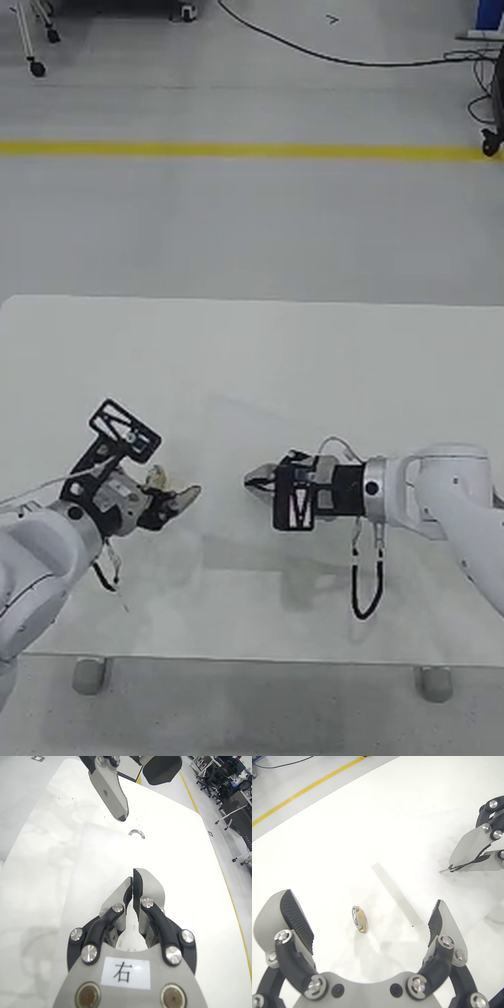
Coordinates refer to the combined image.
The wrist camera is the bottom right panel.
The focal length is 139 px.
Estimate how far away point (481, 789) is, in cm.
33.1
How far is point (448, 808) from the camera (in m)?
0.324
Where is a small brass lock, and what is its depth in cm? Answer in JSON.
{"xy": [359, 923], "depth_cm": 21.1}
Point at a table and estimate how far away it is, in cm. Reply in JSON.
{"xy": [393, 815], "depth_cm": 34.0}
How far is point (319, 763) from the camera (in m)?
1.810
